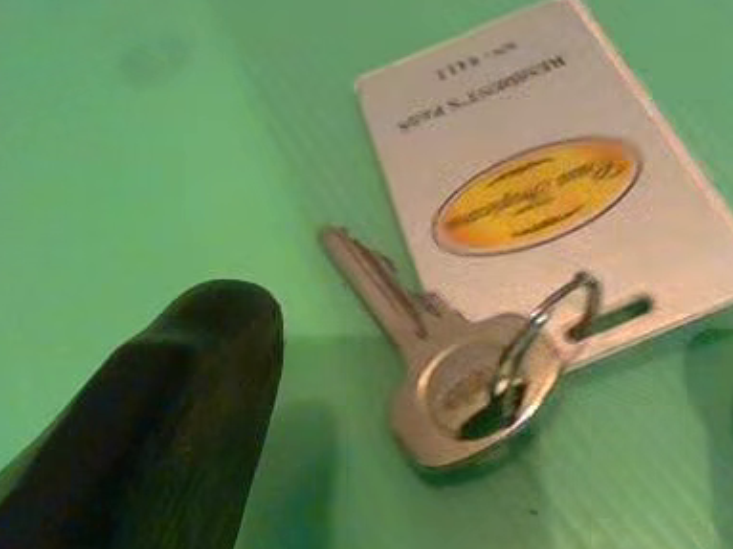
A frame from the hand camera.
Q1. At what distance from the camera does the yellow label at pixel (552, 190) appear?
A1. Close to 138 mm.

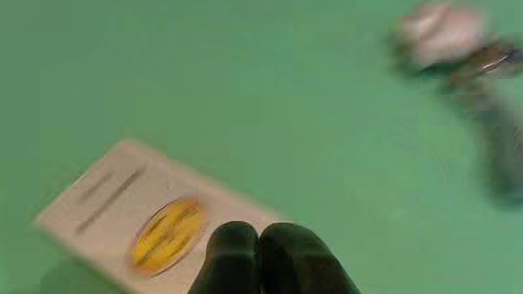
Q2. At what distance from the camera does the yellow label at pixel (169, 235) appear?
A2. Close to 170 mm.

